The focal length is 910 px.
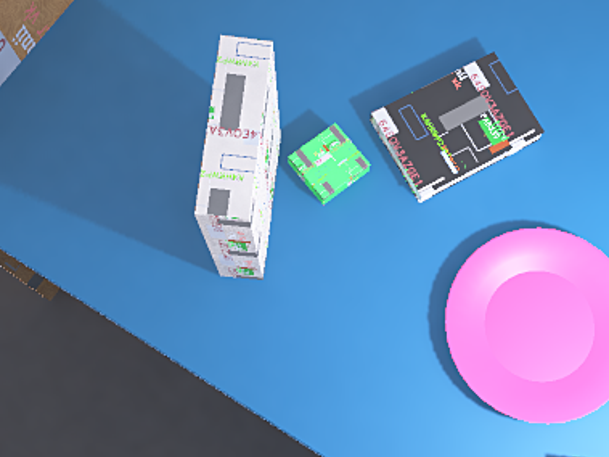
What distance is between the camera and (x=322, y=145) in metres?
1.22

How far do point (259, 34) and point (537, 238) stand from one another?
18.71 inches

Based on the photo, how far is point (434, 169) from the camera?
3.961ft

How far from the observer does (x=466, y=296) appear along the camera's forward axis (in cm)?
117.3

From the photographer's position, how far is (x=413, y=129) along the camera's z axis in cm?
122.3

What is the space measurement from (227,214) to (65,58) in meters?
0.47

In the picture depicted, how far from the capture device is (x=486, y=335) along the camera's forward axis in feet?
3.83

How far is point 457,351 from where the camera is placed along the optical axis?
114.7 cm

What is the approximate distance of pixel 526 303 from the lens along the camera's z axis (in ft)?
3.87

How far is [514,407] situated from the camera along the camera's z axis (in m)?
1.13

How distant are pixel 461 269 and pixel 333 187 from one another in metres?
0.20

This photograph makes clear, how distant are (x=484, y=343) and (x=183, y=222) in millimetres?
421

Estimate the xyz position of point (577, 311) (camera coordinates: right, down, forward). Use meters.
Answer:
(0.362, 0.110, 1.176)

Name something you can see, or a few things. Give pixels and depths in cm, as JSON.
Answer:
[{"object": "box", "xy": [240, 158], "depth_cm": 94.7}, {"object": "plate", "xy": [542, 325], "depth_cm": 117.1}, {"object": "book", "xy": [455, 126], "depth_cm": 122.4}]

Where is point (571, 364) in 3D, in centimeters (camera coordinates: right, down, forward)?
(34.8, 17.8, 115.7)
